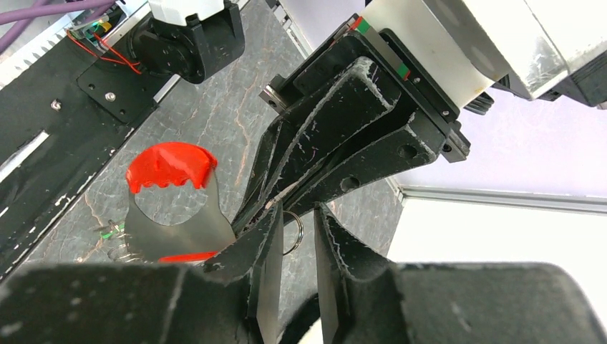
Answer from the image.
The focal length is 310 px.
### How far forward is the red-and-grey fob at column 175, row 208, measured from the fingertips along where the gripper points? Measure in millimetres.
153 millimetres.

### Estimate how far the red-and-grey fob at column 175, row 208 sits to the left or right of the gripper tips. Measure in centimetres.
Left: 18 centimetres.

